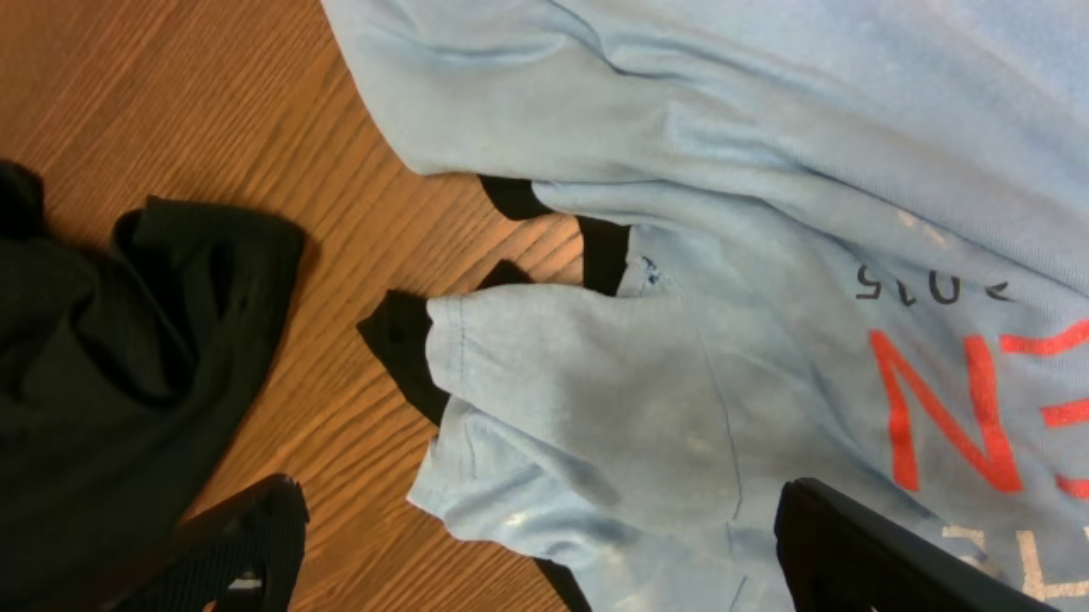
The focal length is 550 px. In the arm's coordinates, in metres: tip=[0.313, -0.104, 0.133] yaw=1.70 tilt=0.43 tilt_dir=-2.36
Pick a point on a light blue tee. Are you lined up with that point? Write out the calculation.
Light blue tee: pixel (829, 147)
Where the gripper would land: (621, 373)
Error right in the picture ≈ 0.066 m
Error up in the picture ≈ 0.078 m
Picture right, in the arm's axes = (cos(yaw), sin(yaw)) = (cos(1.70), sin(1.70)) = (-0.129, 0.992)
Picture up, in the arm's axes = (-sin(yaw), cos(yaw)) = (-0.992, -0.129)
Move = error right × picture right + error up × picture up = 0.066 × (-0.129, 0.992) + 0.078 × (-0.992, -0.129) = (-0.086, 0.055) m
Target = tip + move = (0.313, -0.104) + (-0.086, 0.055) = (0.227, -0.049) m
Length of the move = √((-0.086)² + 0.055²) = 0.102 m
Lined up (within 0.02 m)? 0.102 ≥ 0.02, so no
